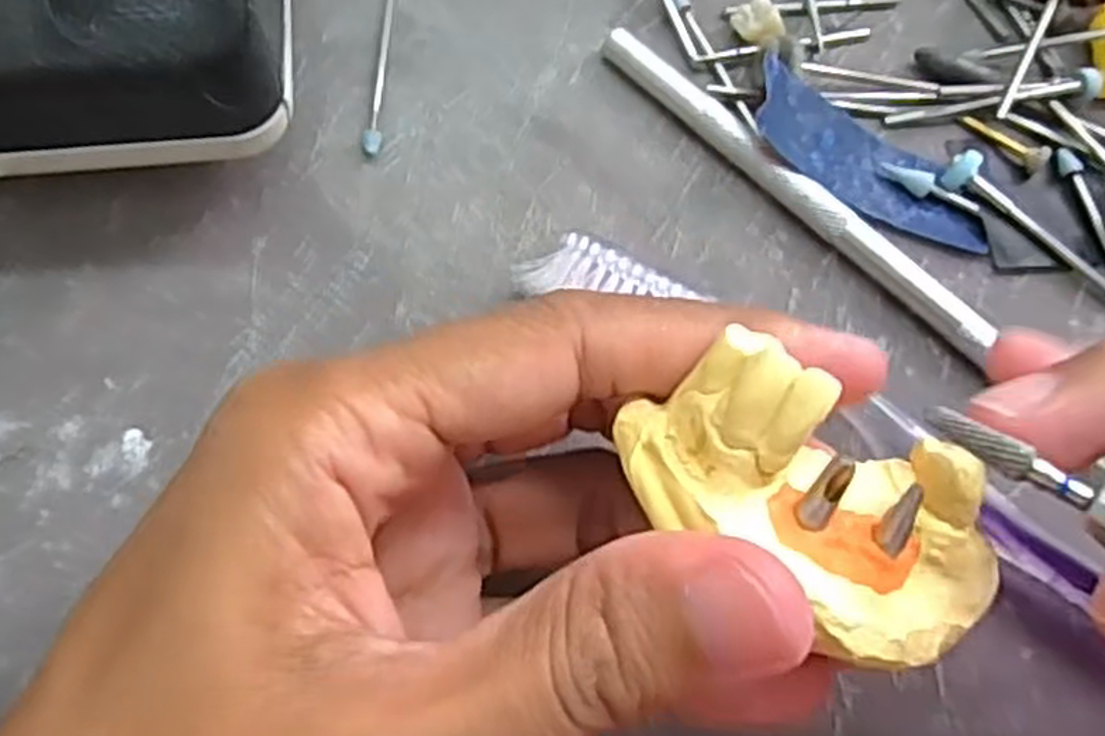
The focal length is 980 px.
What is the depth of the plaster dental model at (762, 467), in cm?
12.6
